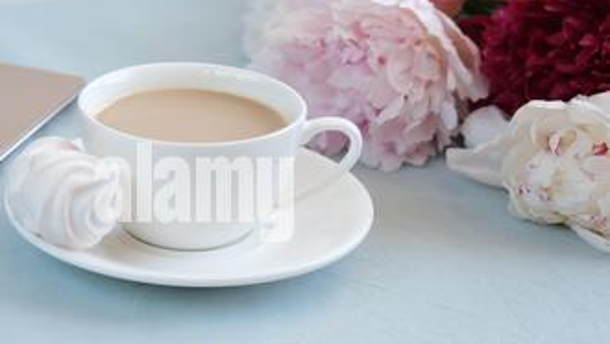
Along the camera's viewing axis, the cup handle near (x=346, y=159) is 0.708 meters out.
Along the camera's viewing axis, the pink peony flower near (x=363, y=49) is 0.769 meters out.
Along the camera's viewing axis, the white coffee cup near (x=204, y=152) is 0.654 meters out.
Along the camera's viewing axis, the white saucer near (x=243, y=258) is 0.680 meters out.
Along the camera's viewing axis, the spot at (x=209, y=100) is 0.718 meters out.
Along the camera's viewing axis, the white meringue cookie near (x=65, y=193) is 0.651 meters out.
